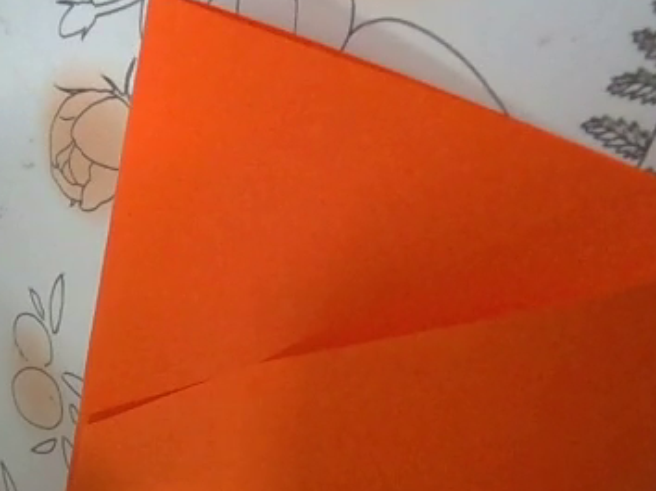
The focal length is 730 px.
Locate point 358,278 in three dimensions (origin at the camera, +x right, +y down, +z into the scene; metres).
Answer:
(0.003, 0.004, 0.080)

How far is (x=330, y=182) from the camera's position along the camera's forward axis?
80 millimetres

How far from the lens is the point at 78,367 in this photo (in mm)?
111

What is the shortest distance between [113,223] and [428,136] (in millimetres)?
48

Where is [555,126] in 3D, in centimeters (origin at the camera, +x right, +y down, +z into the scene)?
(2.1, -1.1, 7.0)

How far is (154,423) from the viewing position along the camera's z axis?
0.100 m

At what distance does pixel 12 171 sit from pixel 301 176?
55 mm

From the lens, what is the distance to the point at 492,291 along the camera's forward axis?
0.073m

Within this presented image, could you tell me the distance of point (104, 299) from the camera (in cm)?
10.3

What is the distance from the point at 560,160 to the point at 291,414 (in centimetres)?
4.2

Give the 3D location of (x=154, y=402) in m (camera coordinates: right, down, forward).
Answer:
(-0.024, 0.022, 0.100)

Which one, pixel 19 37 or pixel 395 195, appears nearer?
pixel 395 195

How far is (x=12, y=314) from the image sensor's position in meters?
0.117

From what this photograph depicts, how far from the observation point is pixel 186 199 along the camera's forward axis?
92 mm

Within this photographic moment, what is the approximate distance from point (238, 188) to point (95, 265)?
0.031 metres

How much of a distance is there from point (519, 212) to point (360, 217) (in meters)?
0.017

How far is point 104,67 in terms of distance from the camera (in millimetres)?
98

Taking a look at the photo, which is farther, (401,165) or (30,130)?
(30,130)

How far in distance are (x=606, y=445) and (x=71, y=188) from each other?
78 millimetres

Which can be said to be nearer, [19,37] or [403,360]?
[403,360]

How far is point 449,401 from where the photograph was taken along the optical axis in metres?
0.076
